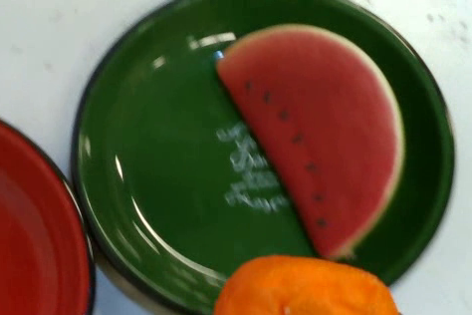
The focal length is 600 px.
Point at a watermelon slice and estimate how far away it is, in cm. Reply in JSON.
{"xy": [318, 104], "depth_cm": 35.3}
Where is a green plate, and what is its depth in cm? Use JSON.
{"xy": [160, 137], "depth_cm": 38.6}
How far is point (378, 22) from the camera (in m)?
0.38
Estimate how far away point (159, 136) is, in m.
0.39
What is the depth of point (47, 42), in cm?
40.6
